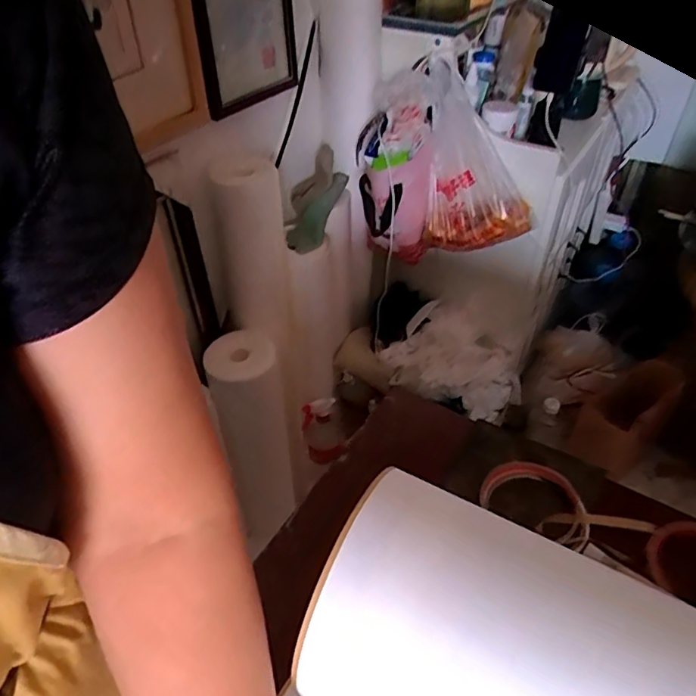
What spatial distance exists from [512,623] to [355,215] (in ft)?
3.527

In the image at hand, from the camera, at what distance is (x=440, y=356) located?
1.334 m

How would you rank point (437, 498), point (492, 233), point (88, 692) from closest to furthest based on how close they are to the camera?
point (88, 692) < point (437, 498) < point (492, 233)

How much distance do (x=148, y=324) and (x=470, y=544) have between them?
228 millimetres

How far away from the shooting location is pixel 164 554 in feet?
0.874

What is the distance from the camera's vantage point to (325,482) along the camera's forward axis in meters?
0.513

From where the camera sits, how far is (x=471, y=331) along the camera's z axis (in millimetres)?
1466

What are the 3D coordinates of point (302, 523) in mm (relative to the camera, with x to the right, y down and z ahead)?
(-39, 150, 479)

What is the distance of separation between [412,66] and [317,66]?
0.196 m

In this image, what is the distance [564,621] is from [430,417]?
0.895 ft

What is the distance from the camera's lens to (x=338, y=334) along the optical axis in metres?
1.370

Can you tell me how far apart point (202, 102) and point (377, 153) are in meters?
0.350

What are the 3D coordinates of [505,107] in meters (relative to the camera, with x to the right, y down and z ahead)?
(0.347, -0.530, 1.230)

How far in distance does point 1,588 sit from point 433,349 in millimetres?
1210

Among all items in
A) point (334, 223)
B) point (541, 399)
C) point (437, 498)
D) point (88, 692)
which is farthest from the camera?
point (541, 399)

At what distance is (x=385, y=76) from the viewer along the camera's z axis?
1.168 m

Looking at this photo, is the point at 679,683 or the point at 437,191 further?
the point at 437,191

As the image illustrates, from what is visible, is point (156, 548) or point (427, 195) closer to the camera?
point (156, 548)

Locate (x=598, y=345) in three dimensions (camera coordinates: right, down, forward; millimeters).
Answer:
(619, -7, 1384)

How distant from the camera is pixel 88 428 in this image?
0.229 meters

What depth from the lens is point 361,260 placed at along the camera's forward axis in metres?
1.334

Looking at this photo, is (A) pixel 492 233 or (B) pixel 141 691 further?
(A) pixel 492 233

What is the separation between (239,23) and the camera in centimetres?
96.3
